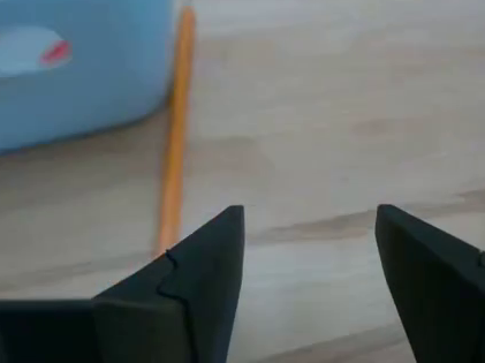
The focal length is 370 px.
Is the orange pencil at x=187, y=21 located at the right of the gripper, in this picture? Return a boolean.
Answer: False
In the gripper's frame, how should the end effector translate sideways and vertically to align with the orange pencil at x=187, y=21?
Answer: Left: 60 mm, then up: 57 mm
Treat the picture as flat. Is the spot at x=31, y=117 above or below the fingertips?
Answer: Above
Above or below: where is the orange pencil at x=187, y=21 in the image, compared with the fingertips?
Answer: Above
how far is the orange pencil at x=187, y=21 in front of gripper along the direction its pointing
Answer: ~120 mm
